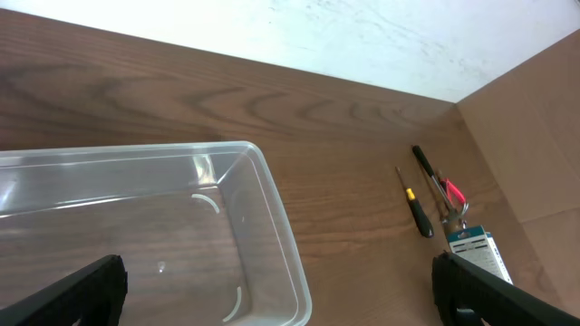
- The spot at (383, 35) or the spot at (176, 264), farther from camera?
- Of the spot at (383, 35) and the spot at (176, 264), the camera is farther from the spot at (383, 35).
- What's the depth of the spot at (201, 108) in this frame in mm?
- Measured from the camera, the spot at (201, 108) is 418mm away.
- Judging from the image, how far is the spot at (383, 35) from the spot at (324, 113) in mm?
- The spot at (383, 35) and the spot at (324, 113) sit about 187mm from each other.
